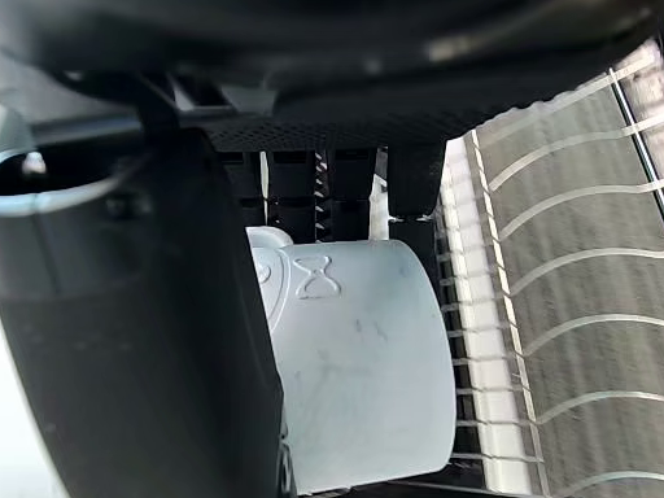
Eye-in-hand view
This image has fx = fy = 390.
The z-distance from the camera to pixel (205, 283) is 5.3cm.
Pixel (438, 440) is at a depth of 10.2cm.
Straight-line distance, pixel (205, 283) to pixel (343, 355): 5.5cm.
The distance between the camera and pixel (261, 353) comes out to 7.0cm.
The segment joining pixel (358, 467) and pixel (438, 440) has a length of 2.2cm.
From where the picture was taken, pixel (232, 191) is about 6.8cm away.
From where the picture was taken, pixel (335, 427) is about 9.7cm away.
